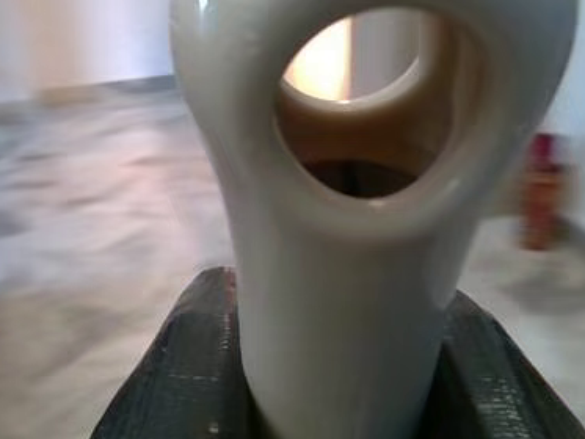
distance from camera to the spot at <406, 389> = 2.5 inches
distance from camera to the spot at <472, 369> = 2.7 inches
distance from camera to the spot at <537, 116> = 2.9 inches
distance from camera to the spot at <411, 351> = 2.4 inches
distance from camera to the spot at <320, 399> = 2.4 inches
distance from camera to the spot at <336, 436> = 2.5 inches
